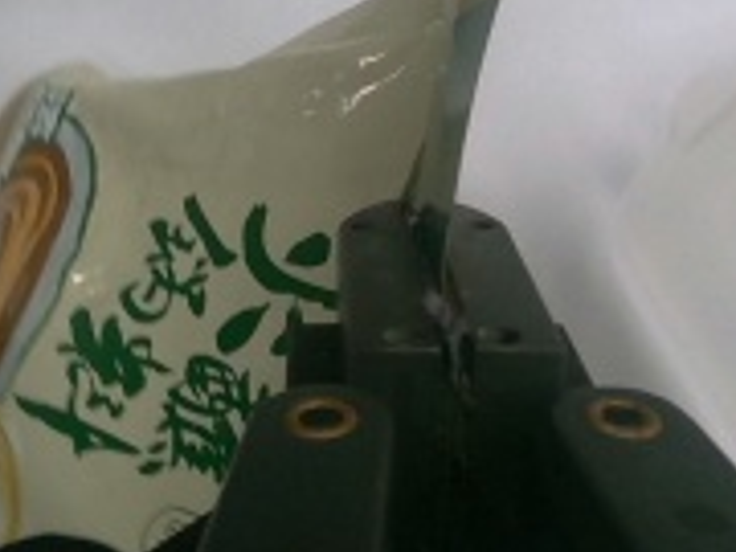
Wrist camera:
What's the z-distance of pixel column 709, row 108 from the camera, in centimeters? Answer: 27.0 cm
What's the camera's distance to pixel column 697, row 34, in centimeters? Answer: 28.1 cm
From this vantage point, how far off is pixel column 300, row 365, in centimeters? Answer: 9.2 cm
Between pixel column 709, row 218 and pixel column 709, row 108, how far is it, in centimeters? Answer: 3.9 cm
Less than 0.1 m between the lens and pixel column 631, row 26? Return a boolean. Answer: False
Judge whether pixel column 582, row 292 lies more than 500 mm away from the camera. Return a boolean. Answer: False
